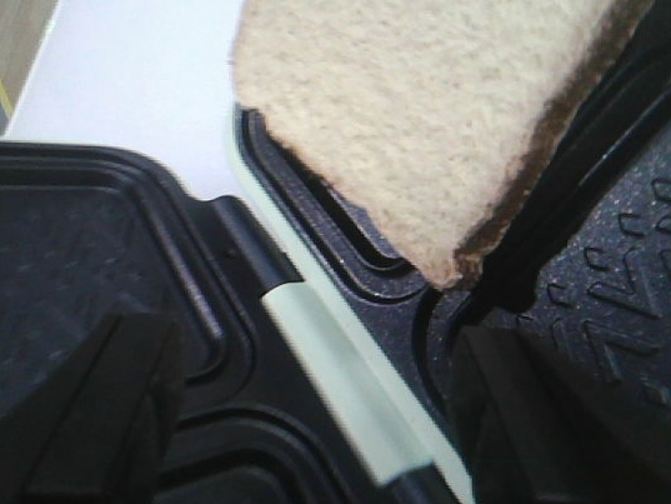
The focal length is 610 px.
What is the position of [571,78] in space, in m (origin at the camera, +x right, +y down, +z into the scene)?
(0.058, -0.043, 0.152)

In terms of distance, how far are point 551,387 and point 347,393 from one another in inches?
4.56

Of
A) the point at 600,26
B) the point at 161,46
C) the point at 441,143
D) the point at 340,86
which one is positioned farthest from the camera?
the point at 161,46

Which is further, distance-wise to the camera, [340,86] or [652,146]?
[340,86]

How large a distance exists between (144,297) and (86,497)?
0.443ft

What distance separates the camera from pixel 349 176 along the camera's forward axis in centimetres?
19.7

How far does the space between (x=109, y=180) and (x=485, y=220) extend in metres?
0.146

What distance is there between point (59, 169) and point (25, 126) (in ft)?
1.228

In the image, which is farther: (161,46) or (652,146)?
(161,46)

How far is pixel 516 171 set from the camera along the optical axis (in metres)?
0.161

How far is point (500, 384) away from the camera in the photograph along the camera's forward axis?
0.095 meters

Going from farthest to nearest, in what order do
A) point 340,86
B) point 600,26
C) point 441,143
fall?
1. point 340,86
2. point 441,143
3. point 600,26

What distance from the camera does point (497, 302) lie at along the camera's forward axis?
0.184 metres

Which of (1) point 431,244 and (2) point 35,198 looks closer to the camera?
(1) point 431,244

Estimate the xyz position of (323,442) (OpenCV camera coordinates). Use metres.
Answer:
(-0.004, 0.057, 0.188)

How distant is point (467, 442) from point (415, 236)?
0.278ft

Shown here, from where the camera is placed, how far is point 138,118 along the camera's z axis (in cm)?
42.0

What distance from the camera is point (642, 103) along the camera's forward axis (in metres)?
0.157

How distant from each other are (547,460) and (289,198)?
17.1 centimetres

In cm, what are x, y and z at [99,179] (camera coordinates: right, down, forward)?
(-9.1, -2.8, 23.2)

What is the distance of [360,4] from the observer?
195 mm

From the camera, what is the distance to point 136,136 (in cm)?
42.0

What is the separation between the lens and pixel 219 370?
19.1 cm
